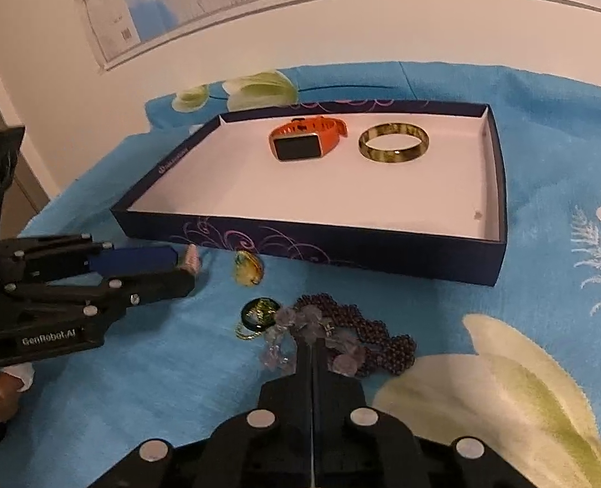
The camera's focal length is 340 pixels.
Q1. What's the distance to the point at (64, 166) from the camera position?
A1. 37.8 inches

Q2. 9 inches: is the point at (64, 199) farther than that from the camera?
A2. yes

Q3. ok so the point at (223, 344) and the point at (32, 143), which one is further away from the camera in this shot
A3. the point at (32, 143)

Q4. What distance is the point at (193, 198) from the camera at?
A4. 11.7 inches

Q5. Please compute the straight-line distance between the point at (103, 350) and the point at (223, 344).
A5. 3.7 inches

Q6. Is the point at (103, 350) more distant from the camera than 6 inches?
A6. yes

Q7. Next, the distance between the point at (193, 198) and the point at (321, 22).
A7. 10.7 inches

